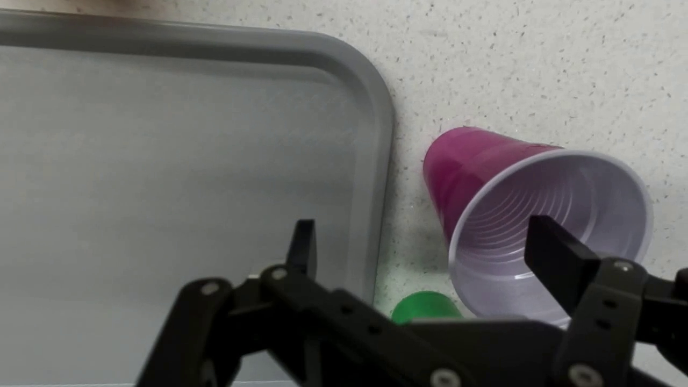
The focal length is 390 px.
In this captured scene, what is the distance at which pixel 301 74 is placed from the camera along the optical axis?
0.818ft

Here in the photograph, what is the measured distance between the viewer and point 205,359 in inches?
3.27

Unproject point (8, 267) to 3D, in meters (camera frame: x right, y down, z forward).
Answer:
(-0.243, 0.056, 0.281)

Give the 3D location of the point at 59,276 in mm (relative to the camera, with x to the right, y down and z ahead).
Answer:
(-211, 64, 287)

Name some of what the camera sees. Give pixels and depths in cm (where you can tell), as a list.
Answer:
- purple cup (465,166)
- tray (188,162): 26.4 cm

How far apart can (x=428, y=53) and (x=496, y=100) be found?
0.059 meters

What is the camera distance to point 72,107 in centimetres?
24.5

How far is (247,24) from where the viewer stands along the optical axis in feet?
0.784

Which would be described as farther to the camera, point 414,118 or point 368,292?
point 368,292

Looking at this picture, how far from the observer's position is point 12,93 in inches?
9.42

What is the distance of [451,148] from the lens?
0.228 metres

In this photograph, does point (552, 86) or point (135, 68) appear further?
point (552, 86)

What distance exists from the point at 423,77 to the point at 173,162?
0.176 m

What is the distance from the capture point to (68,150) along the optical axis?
25.4cm

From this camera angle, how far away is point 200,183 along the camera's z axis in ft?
0.886

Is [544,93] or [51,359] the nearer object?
[544,93]

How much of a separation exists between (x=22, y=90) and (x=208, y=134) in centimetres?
11.1

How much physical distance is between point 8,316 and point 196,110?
0.720ft
